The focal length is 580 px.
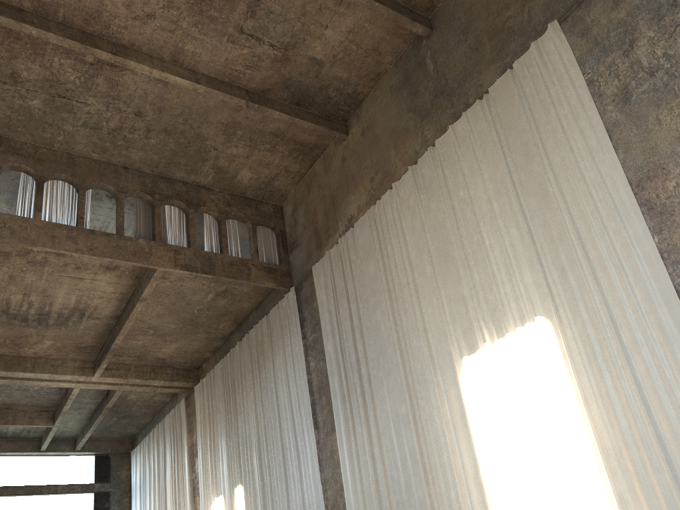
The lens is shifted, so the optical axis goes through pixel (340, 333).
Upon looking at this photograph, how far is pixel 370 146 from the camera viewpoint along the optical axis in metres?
13.3

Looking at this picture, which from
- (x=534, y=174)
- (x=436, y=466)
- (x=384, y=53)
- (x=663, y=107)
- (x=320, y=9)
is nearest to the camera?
(x=663, y=107)

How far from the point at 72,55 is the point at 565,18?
919cm

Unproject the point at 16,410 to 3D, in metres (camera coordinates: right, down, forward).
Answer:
(-12.42, 2.93, 22.44)

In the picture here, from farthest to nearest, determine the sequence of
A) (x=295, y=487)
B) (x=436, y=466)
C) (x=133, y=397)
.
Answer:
1. (x=133, y=397)
2. (x=295, y=487)
3. (x=436, y=466)

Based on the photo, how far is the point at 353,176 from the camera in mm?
13817

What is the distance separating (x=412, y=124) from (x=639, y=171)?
17.9 feet

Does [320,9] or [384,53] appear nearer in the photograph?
[320,9]

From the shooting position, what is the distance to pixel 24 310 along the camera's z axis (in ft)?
52.0

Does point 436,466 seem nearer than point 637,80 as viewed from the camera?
No

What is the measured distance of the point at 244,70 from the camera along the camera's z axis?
12.5 meters

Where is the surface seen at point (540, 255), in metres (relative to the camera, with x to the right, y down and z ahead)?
(3.03, -1.18, 8.83)

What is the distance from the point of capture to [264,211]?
54.0 ft

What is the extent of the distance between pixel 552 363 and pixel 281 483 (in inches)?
339

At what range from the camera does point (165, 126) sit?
1358 cm

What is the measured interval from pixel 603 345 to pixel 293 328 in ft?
29.0

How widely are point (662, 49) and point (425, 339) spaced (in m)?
5.60

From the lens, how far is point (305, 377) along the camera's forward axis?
47.3 feet

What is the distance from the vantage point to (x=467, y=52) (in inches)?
429

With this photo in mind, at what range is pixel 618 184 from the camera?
785 cm

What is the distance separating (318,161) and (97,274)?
6377 mm

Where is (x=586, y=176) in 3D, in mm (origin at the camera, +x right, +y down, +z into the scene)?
(3508, -2232, 8298)
